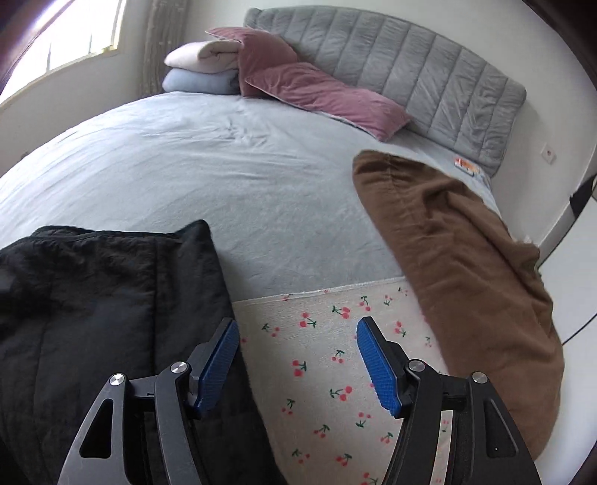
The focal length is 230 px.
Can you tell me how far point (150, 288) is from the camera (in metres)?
0.155

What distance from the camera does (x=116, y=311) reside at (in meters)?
0.133

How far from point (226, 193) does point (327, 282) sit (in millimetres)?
181

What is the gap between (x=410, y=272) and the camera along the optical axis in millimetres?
237

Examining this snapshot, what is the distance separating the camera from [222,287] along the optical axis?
0.170 m

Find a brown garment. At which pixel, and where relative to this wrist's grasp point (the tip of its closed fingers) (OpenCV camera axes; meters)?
(466, 261), offset (0.202, -0.037, 0.096)

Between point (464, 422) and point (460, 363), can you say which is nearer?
point (464, 422)

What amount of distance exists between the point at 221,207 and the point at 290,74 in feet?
2.871

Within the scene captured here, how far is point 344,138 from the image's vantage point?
0.563 meters

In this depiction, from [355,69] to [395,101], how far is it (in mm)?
262

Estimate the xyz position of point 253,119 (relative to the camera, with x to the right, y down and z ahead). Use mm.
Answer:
(-132, -406, 557)

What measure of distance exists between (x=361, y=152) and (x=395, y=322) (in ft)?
1.008

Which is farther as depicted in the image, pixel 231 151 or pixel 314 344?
pixel 231 151

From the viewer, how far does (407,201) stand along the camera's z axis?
288mm

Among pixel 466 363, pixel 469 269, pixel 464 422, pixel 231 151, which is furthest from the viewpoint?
pixel 231 151

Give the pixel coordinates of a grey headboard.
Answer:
(410, 67)

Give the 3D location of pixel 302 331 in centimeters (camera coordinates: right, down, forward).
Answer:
(0.2, 5.7, 18.2)

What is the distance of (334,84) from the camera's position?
0.750 meters

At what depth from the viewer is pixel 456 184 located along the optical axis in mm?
377
